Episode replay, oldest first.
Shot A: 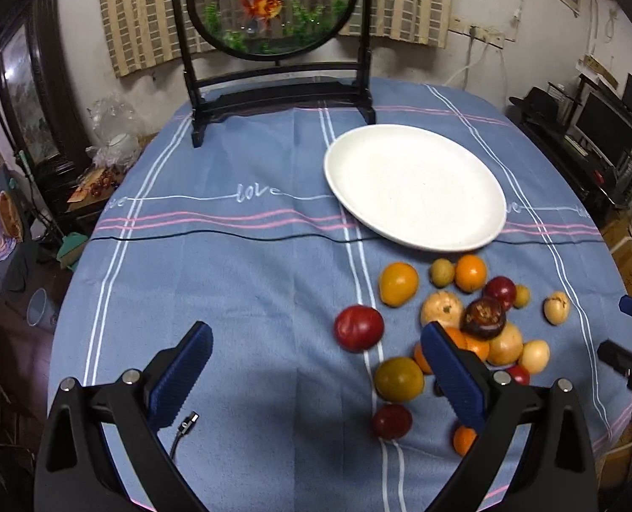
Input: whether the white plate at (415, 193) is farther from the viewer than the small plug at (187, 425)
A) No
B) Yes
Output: B)
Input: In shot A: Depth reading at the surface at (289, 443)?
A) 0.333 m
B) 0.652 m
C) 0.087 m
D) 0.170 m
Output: D)
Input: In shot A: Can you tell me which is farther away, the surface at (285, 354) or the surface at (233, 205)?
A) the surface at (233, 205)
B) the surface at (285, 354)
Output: A)
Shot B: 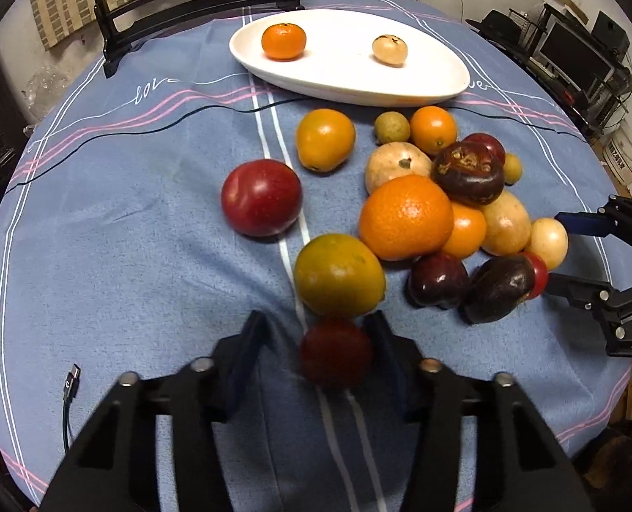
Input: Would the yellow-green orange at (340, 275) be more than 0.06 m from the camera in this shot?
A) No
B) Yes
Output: B)
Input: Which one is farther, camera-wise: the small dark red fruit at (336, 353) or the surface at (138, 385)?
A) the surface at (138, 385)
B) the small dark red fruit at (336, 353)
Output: B)
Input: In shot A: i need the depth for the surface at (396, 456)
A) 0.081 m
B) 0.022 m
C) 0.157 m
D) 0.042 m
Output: C)
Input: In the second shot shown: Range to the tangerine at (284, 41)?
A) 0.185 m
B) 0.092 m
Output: A)
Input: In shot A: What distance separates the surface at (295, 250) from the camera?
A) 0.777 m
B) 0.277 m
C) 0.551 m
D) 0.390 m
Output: B)
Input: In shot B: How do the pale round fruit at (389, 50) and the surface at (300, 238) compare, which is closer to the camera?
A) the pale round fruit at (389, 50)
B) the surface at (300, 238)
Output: B)
